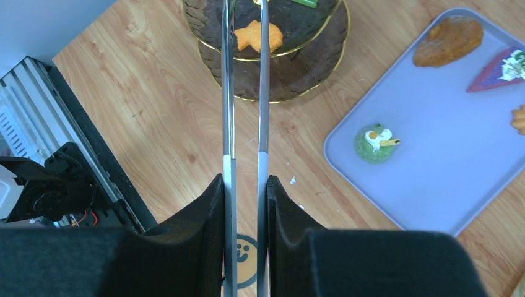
**Any idea how wide the brown pastry located at 454,37 is? Report lengths in mm. Tell me briefly.**
It measures about 59 millimeters.

**farther from camera: the brown pastry located at 454,37 or the fish-shaped orange biscuit? Tell me briefly.**
The brown pastry lies farther out.

**If you stretched a string from the brown pastry located at 454,37 straight to the lilac tray located at 456,161, how long would it be? Report lengths in mm. Tell me briefly.**
Estimated: 178 millimeters.

